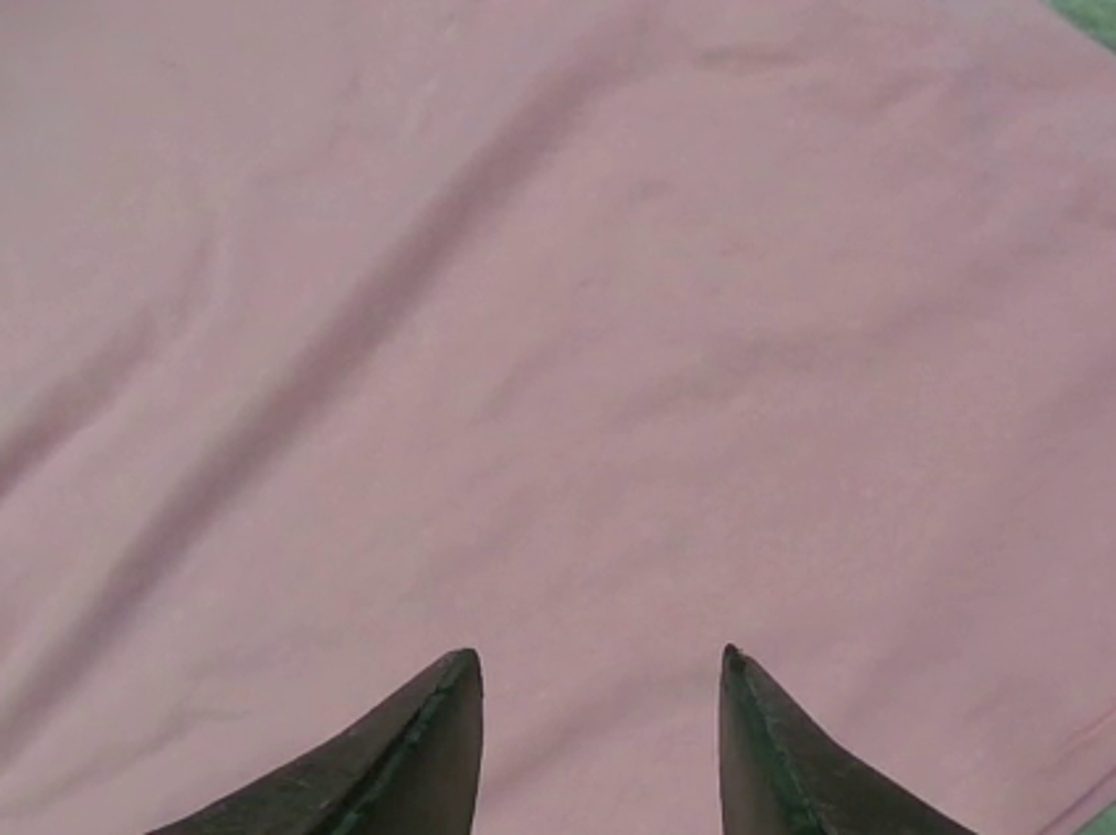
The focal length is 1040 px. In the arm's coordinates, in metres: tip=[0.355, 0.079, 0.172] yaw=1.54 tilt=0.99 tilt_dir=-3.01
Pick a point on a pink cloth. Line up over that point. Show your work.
Pink cloth: at (287, 313)
Spot straight below the gripper: (750, 667)
Offset right in the image ≈ -0.157 m
Offset up in the image ≈ 0.118 m
Image right, in the arm's axes = (cos(yaw), sin(yaw)) = (cos(1.54), sin(1.54)) = (0.031, 1.000)
Image up, in the arm's axes = (-sin(yaw), cos(yaw)) = (-1.000, 0.031)
Move = offset right · image right + offset up · image up = -0.157 · (0.031, 1.000) + 0.118 · (-1.000, 0.031) = (-0.123, -0.153) m
Goal = tip + move = (0.355, 0.079) + (-0.123, -0.153) = (0.232, -0.074) m
Length of the move = √((-0.123)² + (-0.153)²) = 0.196 m
Lined up before moving (within 0.02 m)? 0.196 ≥ 0.02, so no
